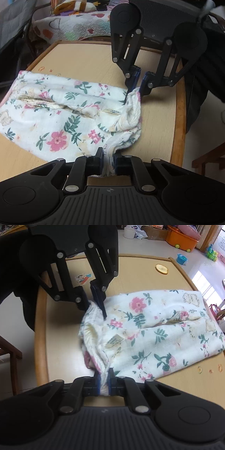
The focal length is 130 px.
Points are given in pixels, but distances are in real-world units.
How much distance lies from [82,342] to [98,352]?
0.170ft

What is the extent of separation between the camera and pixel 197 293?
248 millimetres

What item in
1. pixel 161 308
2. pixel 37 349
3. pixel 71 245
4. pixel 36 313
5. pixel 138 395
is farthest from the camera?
pixel 161 308

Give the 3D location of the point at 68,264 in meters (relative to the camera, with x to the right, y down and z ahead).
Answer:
(-0.103, -0.177, 0.263)

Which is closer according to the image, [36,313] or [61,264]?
[61,264]

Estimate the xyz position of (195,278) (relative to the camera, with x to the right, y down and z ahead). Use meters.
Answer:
(0.972, -0.691, 1.157)

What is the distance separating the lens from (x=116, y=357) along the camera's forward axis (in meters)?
0.151

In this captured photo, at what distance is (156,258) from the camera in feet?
1.061

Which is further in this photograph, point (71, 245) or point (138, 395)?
point (71, 245)

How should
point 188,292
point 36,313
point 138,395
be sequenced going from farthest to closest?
point 188,292 → point 36,313 → point 138,395

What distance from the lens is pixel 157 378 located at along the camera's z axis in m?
0.177

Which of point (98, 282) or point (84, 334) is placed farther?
point (98, 282)

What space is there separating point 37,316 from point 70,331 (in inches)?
2.52

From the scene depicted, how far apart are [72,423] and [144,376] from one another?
0.395ft

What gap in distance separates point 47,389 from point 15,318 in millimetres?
827

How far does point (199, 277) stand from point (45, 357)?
69.14 inches

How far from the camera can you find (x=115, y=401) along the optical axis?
15.6 cm

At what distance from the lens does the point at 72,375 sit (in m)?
0.164

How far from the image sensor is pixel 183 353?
0.613ft

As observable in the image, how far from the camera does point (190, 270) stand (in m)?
1.214

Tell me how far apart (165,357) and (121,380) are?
0.106 meters

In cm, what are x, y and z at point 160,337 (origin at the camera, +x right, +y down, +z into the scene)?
(7.1, 0.1, 18.1)

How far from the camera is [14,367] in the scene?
0.442 metres
